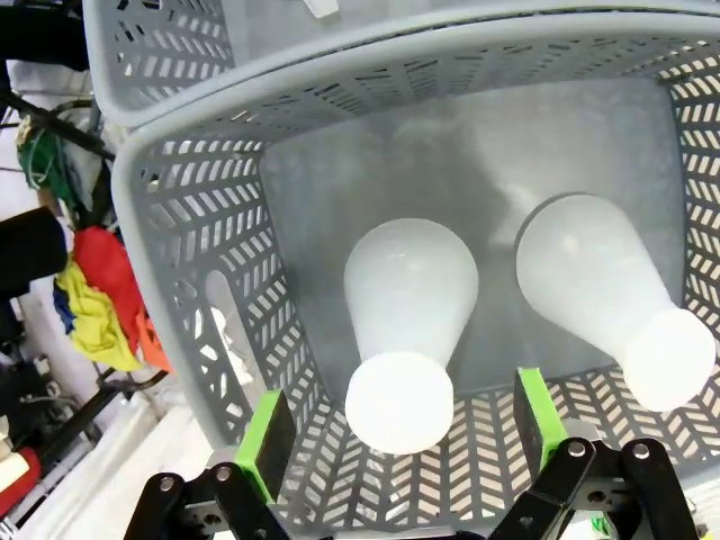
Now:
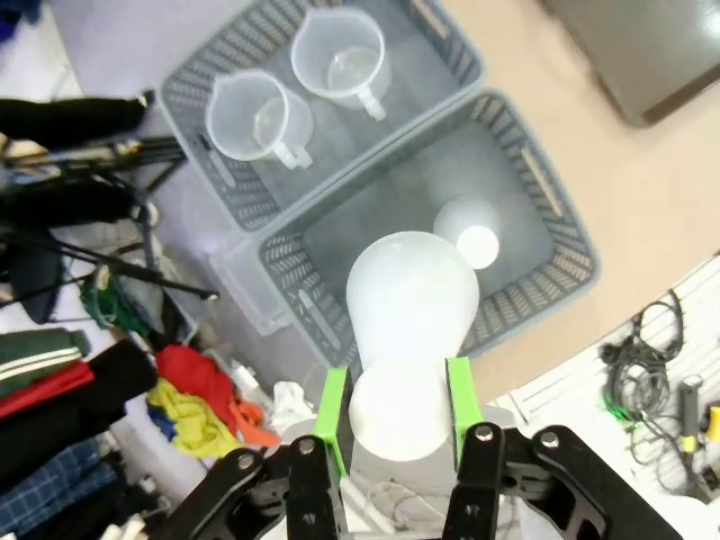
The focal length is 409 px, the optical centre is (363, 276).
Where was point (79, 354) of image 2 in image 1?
out of view
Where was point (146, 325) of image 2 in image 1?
[76, 196]
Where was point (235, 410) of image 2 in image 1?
[142, 323]
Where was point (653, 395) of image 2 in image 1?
hidden
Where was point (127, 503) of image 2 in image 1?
[16, 380]
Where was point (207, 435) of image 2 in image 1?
[105, 342]
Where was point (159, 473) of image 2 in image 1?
[55, 357]
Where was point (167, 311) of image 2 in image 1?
[100, 187]
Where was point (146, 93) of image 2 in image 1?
out of view
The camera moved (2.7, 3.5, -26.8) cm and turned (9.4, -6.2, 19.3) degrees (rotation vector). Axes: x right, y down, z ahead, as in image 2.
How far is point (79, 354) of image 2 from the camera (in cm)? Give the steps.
Same point in image 1: out of view, so can't triangulate
Depth by eye ≈ 93.4 cm
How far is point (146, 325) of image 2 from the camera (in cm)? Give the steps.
Same point in image 1: (76, 196)
Lens distortion: too large to triangulate
Depth by eye ≈ 150.6 cm
